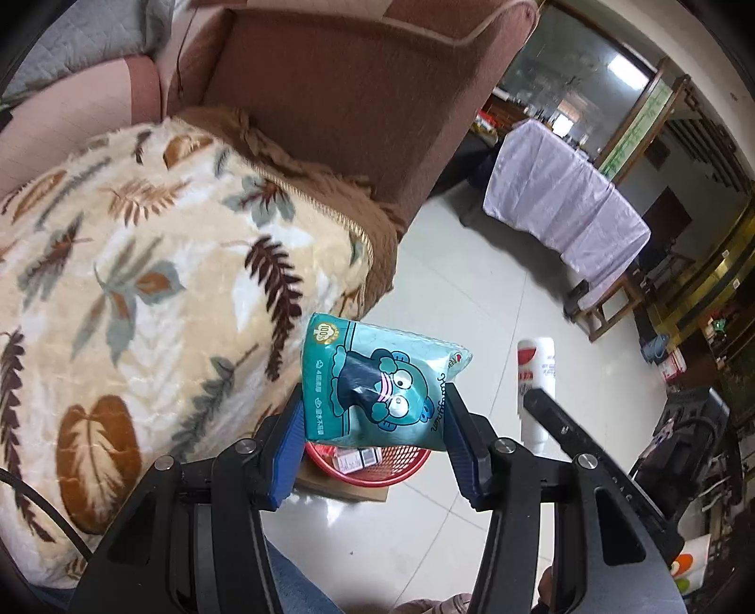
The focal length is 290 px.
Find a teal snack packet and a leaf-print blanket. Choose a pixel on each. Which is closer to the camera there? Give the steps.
Teal snack packet: pixel (377, 383), depth: about 10.4 cm
Leaf-print blanket: pixel (141, 283), depth: about 24.6 cm
Depths: 10.4 < 24.6
Closer: teal snack packet
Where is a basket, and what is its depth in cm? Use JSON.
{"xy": [372, 464], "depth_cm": 44.3}
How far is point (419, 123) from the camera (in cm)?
41.2
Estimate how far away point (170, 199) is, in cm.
33.5
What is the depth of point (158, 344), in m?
0.23
